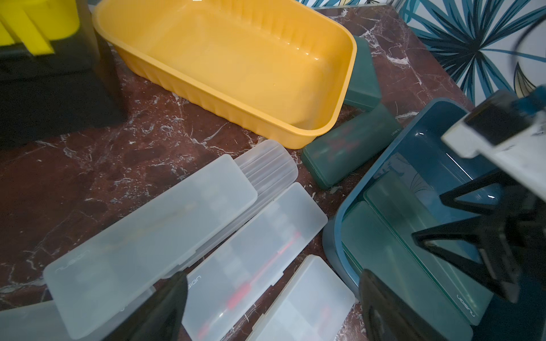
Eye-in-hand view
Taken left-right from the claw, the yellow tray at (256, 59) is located 1 in to the left.
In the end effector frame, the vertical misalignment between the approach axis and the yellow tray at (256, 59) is 4 in up.
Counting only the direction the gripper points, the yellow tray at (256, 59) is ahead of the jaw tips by 14 in.
